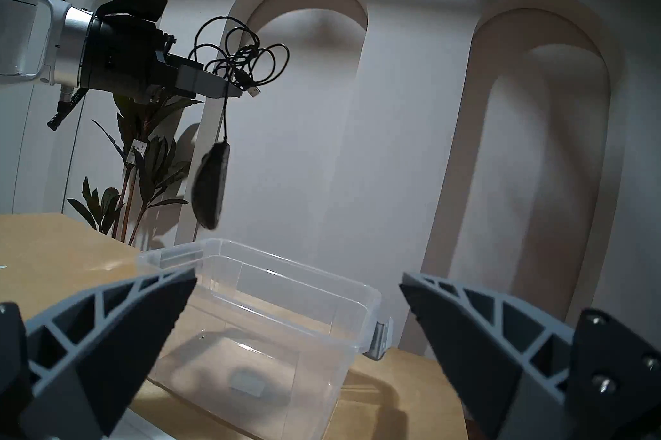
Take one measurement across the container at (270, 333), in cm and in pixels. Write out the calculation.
Real size ≈ 23.4 cm
Edge pixels: (217, 415), (269, 254)
Size in the image = √((269 − 217)² + (415 − 254)²) = 169 px
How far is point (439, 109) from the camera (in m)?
1.36
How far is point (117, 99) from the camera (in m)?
1.50
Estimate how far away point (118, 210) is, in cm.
160.3
